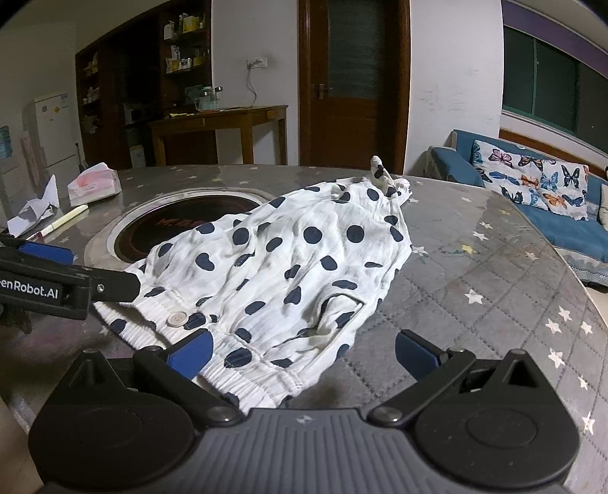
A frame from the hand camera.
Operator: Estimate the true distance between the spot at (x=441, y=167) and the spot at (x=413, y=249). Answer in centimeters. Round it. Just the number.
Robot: 139
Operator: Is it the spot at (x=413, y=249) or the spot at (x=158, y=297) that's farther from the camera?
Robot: spot at (x=413, y=249)
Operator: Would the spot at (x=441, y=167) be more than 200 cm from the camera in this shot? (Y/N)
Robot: N.
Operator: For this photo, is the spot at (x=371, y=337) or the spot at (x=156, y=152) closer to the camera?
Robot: spot at (x=371, y=337)
